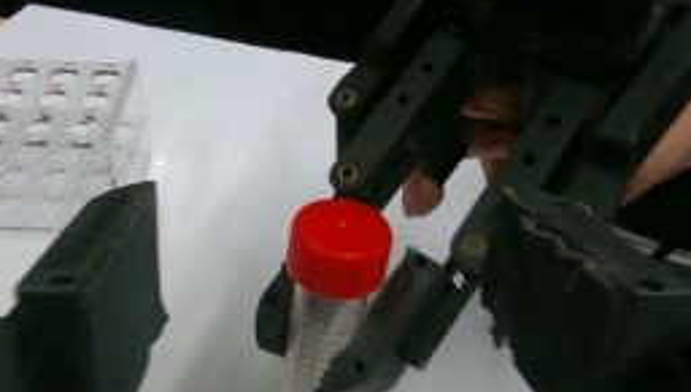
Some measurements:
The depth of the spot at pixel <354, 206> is 0.13 meters.
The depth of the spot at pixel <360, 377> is 0.13 meters.
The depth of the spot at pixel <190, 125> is 0.42 meters.
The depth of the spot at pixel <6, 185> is 0.30 meters.
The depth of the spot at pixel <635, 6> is 0.14 meters.
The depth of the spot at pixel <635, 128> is 0.13 meters.
